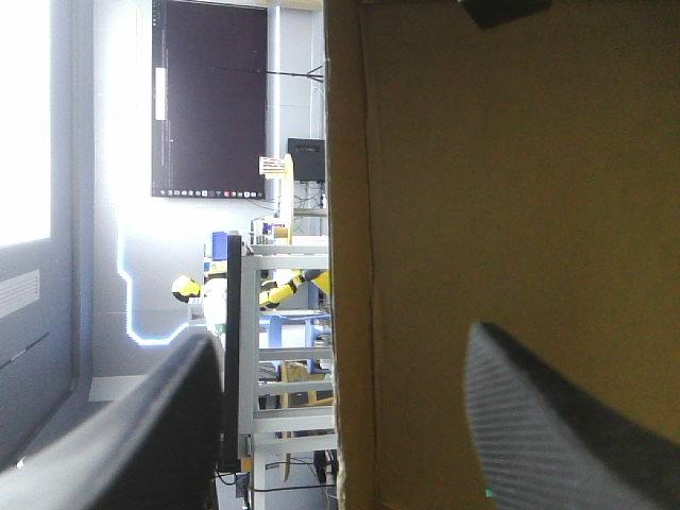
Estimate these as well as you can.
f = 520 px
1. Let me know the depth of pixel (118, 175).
Somewhere near 207.6 in.
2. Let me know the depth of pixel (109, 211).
Somewhere near 207.6 in.
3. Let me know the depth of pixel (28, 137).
Somewhere near 165.0 in.
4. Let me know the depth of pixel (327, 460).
Somewhere near 81.5 in.
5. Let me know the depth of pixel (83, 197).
Somewhere near 201.5 in.
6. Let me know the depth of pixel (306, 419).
Somewhere near 75.5 in.
